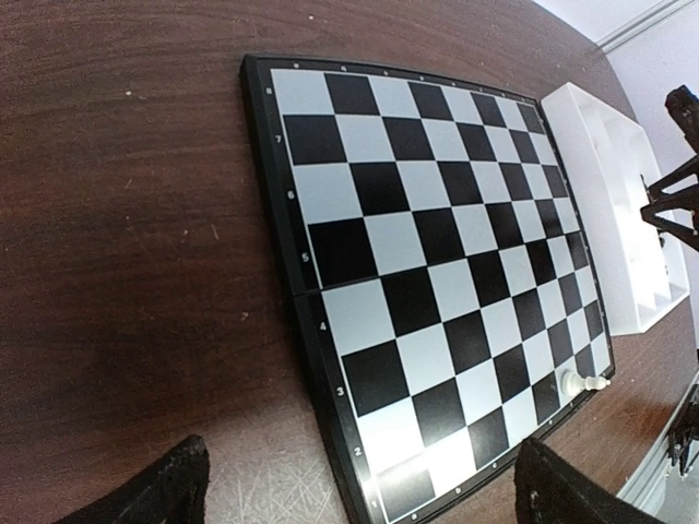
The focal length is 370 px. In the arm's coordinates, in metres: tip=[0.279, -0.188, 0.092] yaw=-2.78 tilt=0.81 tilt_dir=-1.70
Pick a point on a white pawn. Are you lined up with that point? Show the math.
White pawn: at (576, 384)
Spot straight below the gripper: (285, 422)
Error right in the image ≈ 0.205 m
Error up in the image ≈ 0.009 m
Image right, in the arm's axes = (cos(yaw), sin(yaw)) = (cos(-2.78), sin(-2.78)) = (-0.935, -0.354)
Image up, in the arm's axes = (-sin(yaw), cos(yaw)) = (0.354, -0.935)
Move = error right × image right + error up × image up = 0.205 × (-0.935, -0.354) + 0.009 × (0.354, -0.935) = (-0.188, -0.081) m
New position = tip + move = (0.279, -0.188) + (-0.188, -0.081) = (0.091, -0.269) m
Distance to move = √((-0.188)² + (-0.081)²) = 0.205 m
Lined up (within 0.02 m)? 0.205 ≥ 0.02, so no
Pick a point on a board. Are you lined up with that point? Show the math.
Board: at (440, 281)
Spot straight below the gripper: (285, 422)
Error right in the image ≈ 0.080 m
Error up in the image ≈ 0.077 m
Image right, in the arm's axes = (cos(yaw), sin(yaw)) = (cos(-2.78), sin(-2.78)) = (-0.935, -0.354)
Image up, in the arm's axes = (-sin(yaw), cos(yaw)) = (0.354, -0.935)
Move = error right × image right + error up × image up = 0.080 × (-0.935, -0.354) + 0.077 × (0.354, -0.935) = (-0.048, -0.100) m
New position = tip + move = (0.279, -0.188) + (-0.048, -0.100) = (0.231, -0.288) m
Distance to move = √((-0.048)² + (-0.100)²) = 0.111 m
Lined up (within 0.02 m)? 0.111 ≥ 0.02, so no
